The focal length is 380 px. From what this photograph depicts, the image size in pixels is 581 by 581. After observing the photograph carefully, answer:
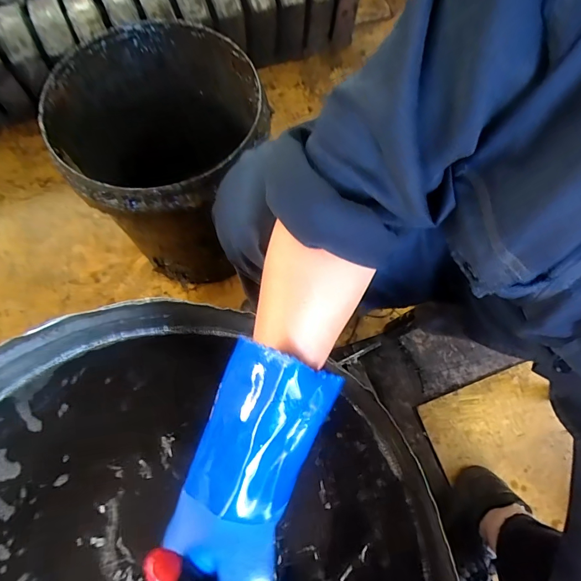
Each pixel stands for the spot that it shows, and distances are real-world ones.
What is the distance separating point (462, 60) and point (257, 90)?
428 millimetres

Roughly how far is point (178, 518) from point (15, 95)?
1.022 meters

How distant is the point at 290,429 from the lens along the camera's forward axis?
0.886 ft

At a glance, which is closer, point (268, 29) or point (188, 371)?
point (188, 371)

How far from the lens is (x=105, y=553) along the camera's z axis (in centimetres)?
38.4

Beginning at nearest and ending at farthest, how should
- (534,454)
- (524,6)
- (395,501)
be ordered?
(524,6), (395,501), (534,454)

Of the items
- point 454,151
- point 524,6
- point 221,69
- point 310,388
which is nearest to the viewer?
point 524,6

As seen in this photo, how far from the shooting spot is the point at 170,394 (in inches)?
17.70

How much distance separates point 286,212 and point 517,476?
717 millimetres

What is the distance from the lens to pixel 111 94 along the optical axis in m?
0.625

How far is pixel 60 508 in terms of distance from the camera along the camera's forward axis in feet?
1.312

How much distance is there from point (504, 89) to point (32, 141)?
1060mm

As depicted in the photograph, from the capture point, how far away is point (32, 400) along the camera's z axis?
17.35 inches

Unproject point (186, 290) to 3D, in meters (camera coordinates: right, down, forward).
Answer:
(-0.213, -0.001, 0.782)

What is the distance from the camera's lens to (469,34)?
0.169 meters

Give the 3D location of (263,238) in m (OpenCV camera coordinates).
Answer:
(-0.021, -0.041, 0.297)

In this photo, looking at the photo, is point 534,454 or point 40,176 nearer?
point 534,454

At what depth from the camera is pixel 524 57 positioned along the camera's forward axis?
15.8cm

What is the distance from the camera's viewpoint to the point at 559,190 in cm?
17.6

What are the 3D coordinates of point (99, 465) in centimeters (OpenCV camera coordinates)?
(-20.7, 19.0, 41.2)

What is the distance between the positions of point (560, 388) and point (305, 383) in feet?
0.826

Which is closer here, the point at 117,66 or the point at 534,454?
the point at 117,66

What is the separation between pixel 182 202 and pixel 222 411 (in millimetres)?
296
